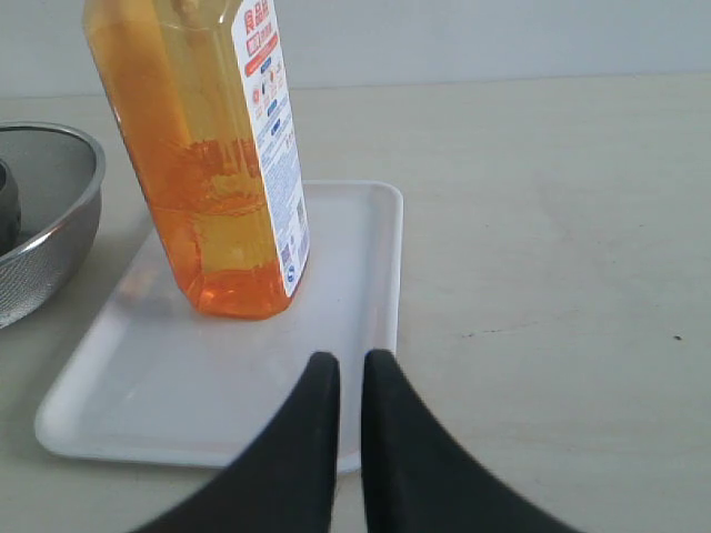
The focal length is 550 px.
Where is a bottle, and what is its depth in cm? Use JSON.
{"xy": [191, 69], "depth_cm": 26.0}
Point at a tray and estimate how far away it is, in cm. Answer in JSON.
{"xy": [163, 383], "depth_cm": 33.1}
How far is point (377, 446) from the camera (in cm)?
8.2
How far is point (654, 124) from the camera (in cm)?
54.3
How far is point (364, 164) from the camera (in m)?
0.52
